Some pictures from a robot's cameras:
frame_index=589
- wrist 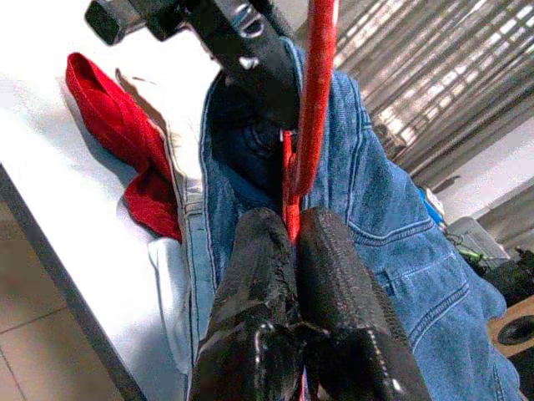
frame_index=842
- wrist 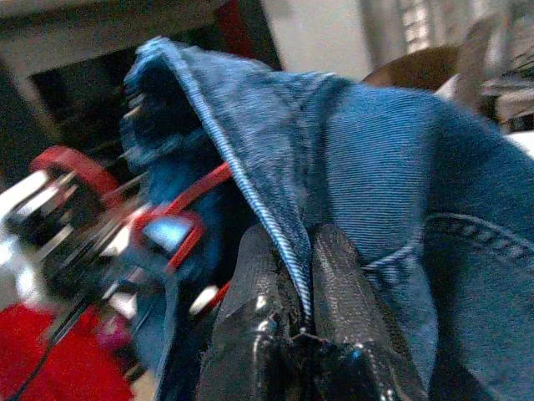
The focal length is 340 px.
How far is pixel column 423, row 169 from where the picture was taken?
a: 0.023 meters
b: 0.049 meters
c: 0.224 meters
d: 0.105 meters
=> d
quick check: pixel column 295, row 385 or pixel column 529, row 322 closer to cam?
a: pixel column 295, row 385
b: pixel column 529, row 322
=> a
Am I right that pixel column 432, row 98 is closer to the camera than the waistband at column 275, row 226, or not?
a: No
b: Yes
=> a
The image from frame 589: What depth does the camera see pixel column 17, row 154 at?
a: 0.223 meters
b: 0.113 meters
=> a
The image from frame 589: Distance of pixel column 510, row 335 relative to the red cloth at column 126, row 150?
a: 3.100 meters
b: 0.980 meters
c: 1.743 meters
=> b
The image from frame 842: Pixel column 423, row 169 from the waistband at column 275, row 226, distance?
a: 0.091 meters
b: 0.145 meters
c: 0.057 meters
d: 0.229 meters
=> c
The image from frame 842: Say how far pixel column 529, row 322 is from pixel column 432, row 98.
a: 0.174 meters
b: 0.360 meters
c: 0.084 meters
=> c
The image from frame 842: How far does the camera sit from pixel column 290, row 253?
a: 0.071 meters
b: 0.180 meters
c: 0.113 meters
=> a
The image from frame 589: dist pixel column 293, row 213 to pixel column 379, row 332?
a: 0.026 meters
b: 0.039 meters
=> b
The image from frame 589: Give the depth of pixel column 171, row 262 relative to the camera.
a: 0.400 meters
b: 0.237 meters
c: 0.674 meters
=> b
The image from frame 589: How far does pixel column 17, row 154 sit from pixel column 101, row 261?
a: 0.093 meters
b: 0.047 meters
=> a
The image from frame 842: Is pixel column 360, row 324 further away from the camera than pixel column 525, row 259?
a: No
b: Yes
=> a
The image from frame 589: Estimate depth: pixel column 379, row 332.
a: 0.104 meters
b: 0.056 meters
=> b
